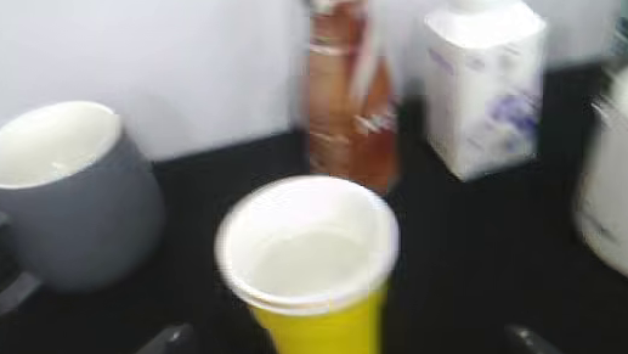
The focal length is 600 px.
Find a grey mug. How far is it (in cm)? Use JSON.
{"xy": [71, 189], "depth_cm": 30.5}
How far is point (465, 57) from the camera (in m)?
0.333
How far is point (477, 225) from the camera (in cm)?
34.9
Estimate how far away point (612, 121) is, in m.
0.293
